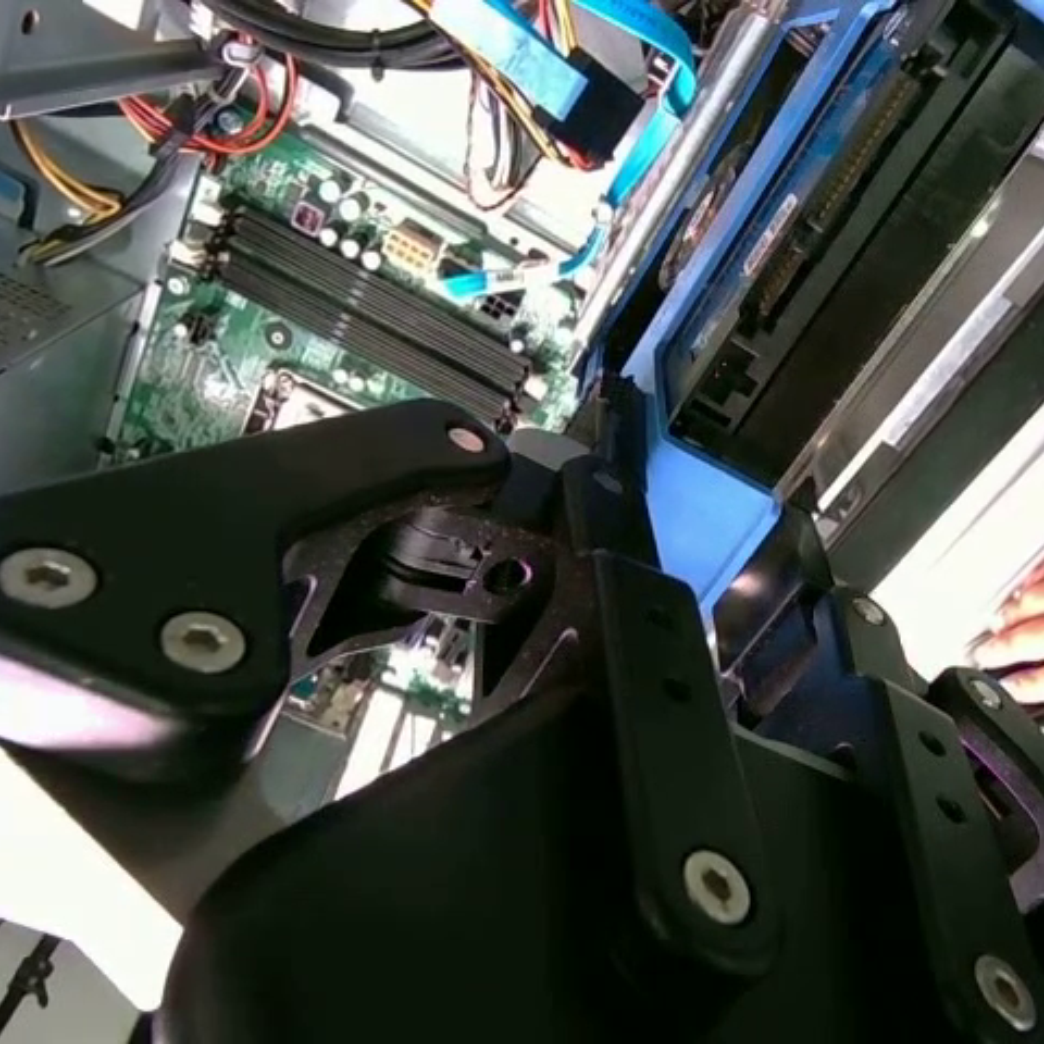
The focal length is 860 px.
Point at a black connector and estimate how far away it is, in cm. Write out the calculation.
Location: (607, 107)
Opposite edges: (566, 144), (611, 73)
Apparent span = sqrt((611 - 566)^2 + (144 - 73)^2) = 84 px
Real span: about 1.4 cm
Distance = focal length * real span / apparent span = 860 * 1.4 / 84 = 14.3 cm
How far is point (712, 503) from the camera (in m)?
0.141
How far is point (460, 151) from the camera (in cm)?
33.8
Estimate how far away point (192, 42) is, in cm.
28.0
